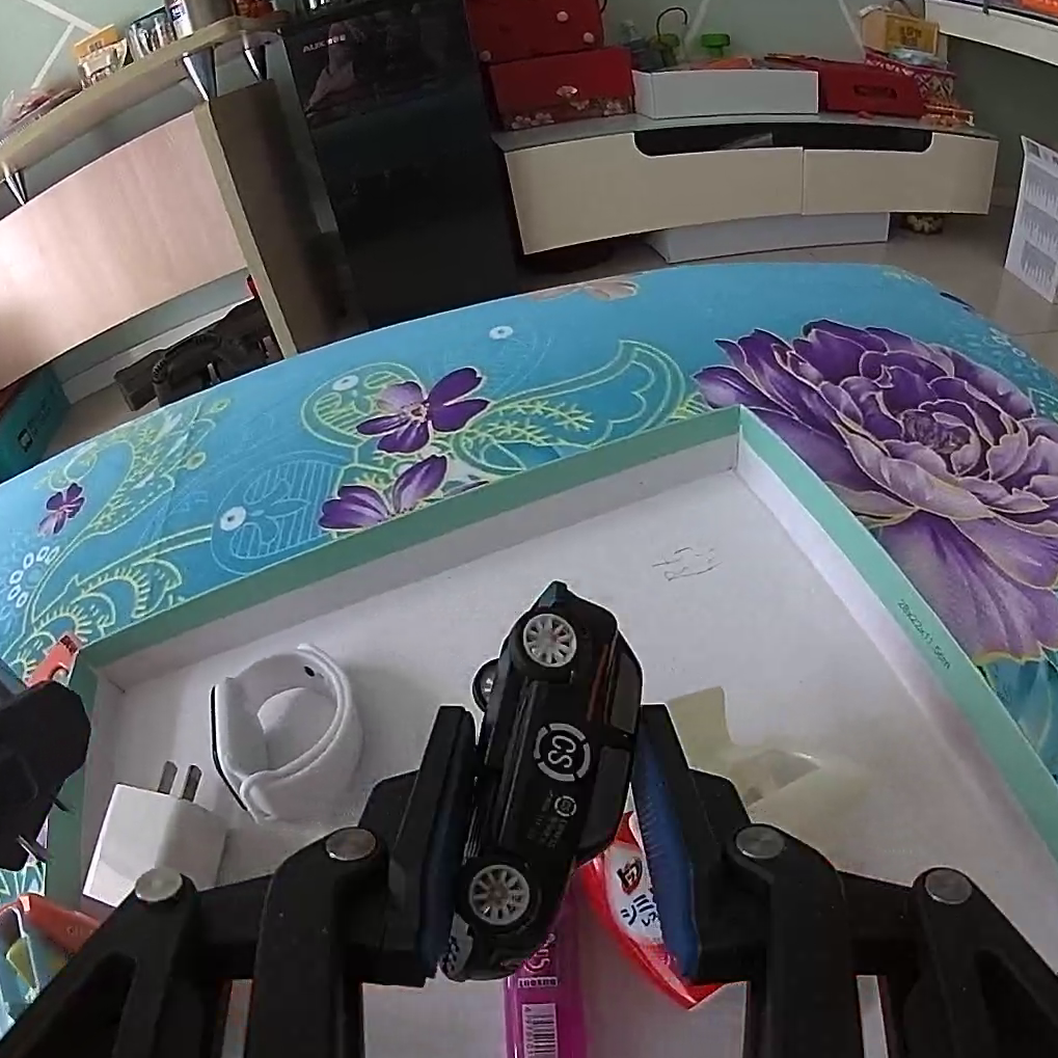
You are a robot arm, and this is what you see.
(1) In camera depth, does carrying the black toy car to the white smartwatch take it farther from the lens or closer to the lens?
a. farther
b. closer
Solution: a
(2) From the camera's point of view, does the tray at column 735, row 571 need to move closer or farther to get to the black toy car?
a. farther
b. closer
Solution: b
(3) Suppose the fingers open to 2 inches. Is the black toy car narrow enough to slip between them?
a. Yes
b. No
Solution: a
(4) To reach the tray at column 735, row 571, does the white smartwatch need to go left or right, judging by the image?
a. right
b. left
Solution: a
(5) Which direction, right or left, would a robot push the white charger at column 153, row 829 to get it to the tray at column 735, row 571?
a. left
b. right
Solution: b
